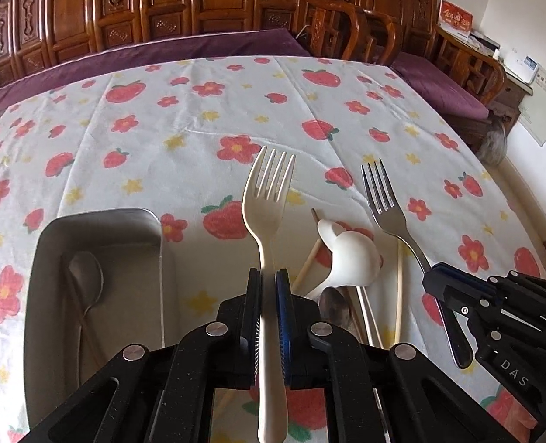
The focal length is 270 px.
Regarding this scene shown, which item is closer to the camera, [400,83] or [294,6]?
[400,83]

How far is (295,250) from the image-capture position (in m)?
0.254

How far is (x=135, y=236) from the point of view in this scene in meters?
0.218

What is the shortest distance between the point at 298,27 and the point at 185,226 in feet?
3.609

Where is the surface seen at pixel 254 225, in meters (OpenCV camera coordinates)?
(-0.010, 0.002, 0.150)

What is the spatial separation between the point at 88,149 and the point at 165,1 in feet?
3.099

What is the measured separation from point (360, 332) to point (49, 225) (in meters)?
0.287

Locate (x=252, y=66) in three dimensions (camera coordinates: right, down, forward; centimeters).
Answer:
(-4.1, -31.6, 48.0)

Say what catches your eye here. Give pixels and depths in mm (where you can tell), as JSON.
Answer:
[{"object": "cream fork", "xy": [267, 192]}, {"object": "tray", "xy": [50, 306], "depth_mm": 164}, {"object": "steel spoon", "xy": [88, 270], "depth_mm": 196}]

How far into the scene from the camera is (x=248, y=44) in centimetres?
82.5

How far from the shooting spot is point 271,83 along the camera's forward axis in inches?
17.34

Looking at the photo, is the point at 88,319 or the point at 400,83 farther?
the point at 400,83

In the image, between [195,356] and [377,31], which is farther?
[377,31]

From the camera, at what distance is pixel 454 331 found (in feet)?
0.485

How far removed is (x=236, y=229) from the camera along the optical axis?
0.260 meters

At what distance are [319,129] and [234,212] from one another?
0.191 metres

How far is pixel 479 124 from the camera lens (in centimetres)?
85.9

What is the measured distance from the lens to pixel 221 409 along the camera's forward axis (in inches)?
6.54
